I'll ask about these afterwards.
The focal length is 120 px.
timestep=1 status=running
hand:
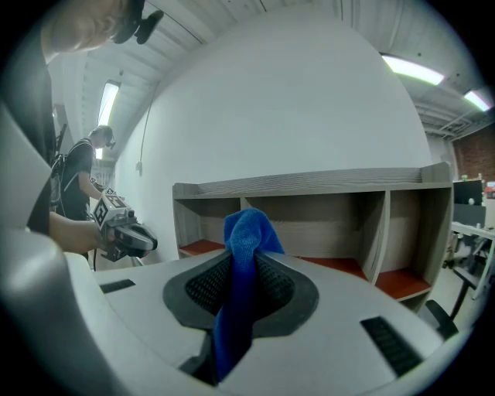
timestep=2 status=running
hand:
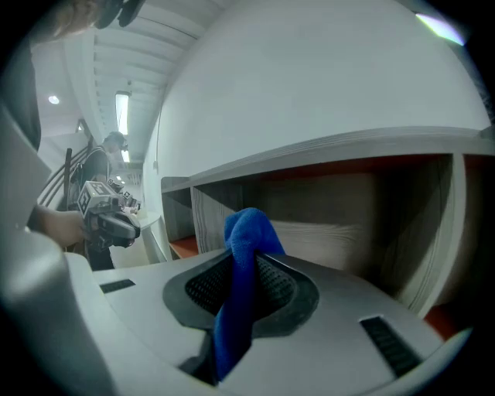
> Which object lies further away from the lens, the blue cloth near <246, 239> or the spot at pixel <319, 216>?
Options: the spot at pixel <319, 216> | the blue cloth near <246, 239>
the spot at pixel <319, 216>
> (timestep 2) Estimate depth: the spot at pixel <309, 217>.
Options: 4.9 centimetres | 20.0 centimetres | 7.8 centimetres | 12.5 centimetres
20.0 centimetres
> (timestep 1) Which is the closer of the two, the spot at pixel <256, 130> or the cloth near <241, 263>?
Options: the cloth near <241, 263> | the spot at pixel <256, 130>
the cloth near <241, 263>
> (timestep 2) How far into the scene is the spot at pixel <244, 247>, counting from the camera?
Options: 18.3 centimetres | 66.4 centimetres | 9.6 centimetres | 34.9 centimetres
9.6 centimetres
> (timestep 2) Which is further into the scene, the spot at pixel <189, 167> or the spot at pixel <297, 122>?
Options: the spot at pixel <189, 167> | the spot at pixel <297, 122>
the spot at pixel <189, 167>
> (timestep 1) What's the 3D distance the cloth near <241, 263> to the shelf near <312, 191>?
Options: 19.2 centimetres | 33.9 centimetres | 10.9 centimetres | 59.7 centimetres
19.2 centimetres
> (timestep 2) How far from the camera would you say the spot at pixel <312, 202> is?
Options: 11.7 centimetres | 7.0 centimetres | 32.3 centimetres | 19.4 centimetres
19.4 centimetres
